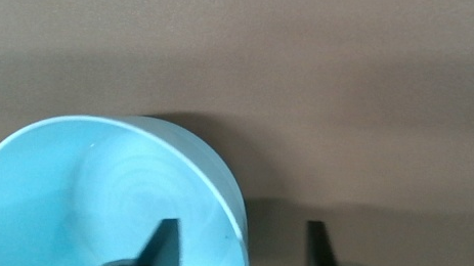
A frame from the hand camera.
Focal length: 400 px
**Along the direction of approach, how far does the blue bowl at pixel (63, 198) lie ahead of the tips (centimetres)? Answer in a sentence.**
The approach-axis offset between the TCP and the blue bowl at pixel (63, 198) is 3.0 centimeters.

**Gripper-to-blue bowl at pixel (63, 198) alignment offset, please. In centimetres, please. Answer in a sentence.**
In the wrist camera view, aligning the jaws with the blue bowl at pixel (63, 198) takes a move of 9.0 centimeters to the left and 0.7 centimeters up.

